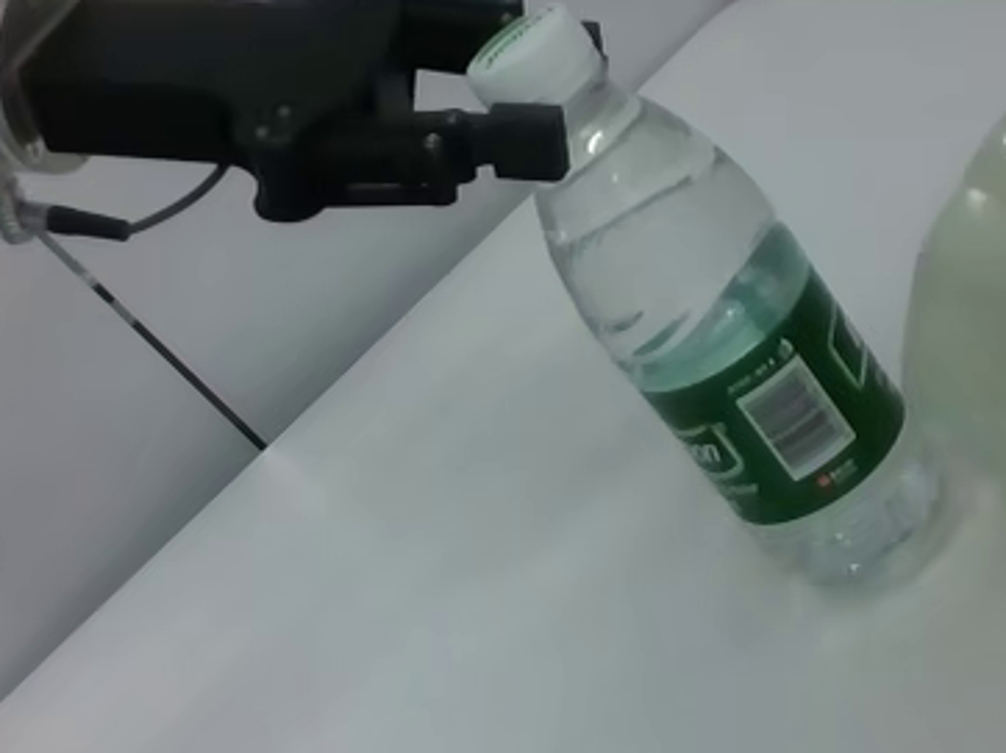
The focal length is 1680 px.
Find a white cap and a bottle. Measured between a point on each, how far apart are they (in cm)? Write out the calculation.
White cap: pixel (543, 59), depth ≈ 40.2 cm
Bottle: pixel (704, 298), depth ≈ 42.5 cm
Gap across the image ≈ 6.8 cm
Depth gap = 42.5 − 40.2 = 2.3 cm
Distance = √(gap across the image² + depth gap²) = √(6.8² + 2.3²) = 7.2 cm
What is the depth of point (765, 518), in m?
0.458
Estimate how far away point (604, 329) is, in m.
0.437
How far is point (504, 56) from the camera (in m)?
0.404
